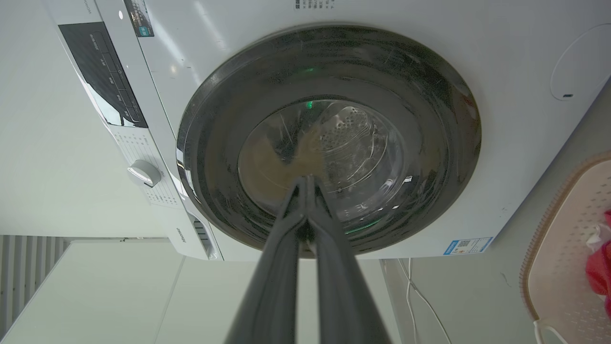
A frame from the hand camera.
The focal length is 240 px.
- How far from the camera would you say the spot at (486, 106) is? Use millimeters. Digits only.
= 370
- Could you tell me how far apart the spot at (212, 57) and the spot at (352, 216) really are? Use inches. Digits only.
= 16
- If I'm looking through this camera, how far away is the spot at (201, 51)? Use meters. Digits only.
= 0.32
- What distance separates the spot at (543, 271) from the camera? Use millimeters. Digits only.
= 377
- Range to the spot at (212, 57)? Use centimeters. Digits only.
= 32
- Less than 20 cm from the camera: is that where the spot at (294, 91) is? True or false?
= False.
